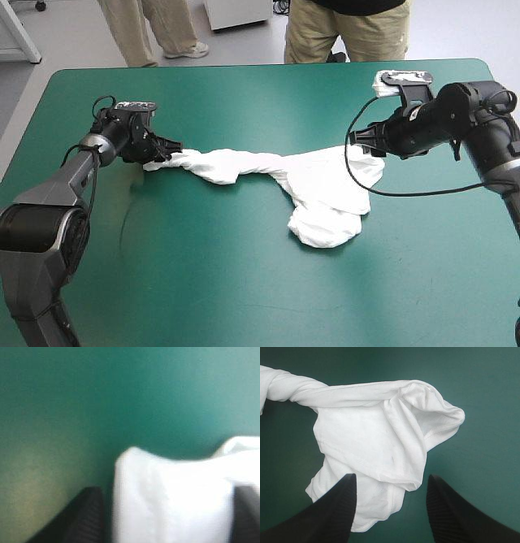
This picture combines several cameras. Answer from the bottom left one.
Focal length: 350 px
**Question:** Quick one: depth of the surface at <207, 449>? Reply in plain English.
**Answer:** 12.7 centimetres, roughly.

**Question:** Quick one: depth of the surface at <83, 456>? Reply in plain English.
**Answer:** 13.5 centimetres, roughly.

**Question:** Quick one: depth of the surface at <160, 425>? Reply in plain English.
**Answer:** 12.9 centimetres, roughly.

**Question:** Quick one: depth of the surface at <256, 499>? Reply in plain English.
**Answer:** 10.3 centimetres, roughly.

